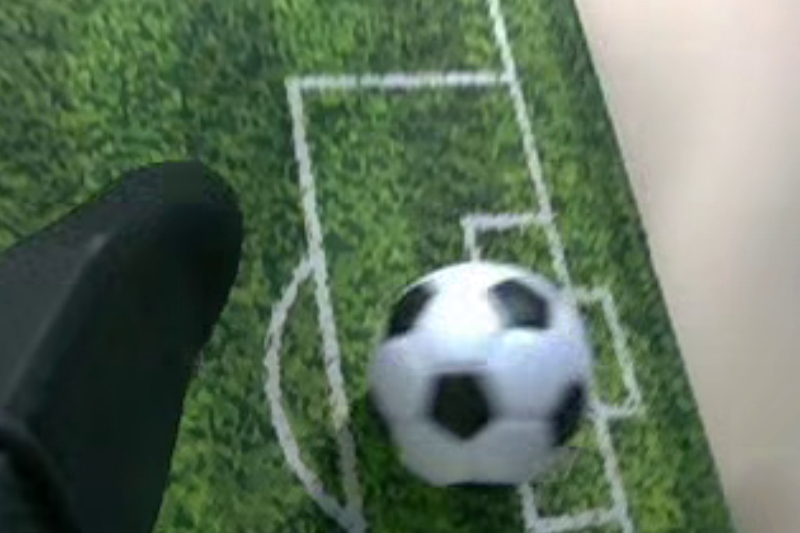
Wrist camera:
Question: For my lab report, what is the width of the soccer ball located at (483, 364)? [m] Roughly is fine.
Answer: 0.02 m.

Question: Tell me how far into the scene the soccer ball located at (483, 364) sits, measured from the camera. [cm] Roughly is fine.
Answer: 10 cm.

